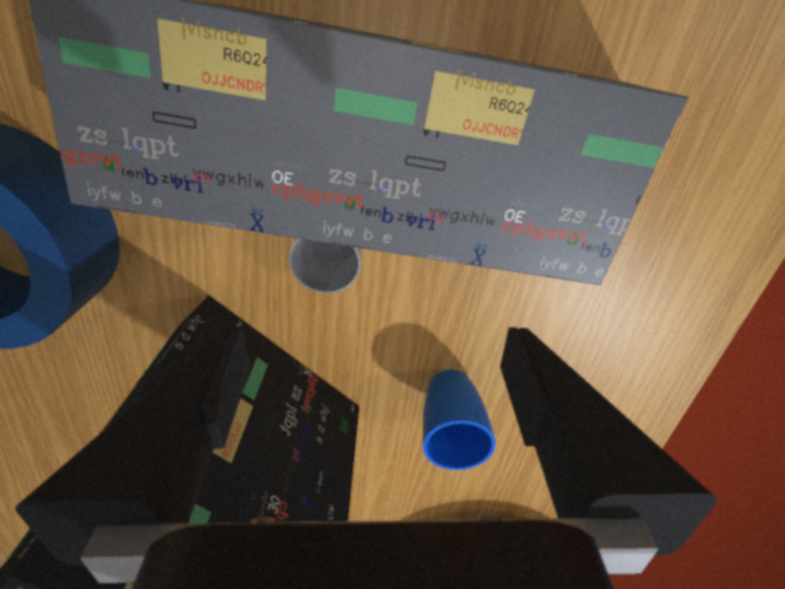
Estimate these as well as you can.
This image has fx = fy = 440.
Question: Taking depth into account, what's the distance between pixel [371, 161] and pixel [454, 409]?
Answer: 6 inches

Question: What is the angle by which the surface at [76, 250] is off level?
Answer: 90°

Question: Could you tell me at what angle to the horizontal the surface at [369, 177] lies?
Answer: 0°

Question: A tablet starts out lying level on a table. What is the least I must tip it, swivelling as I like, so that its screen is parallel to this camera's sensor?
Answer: 31°

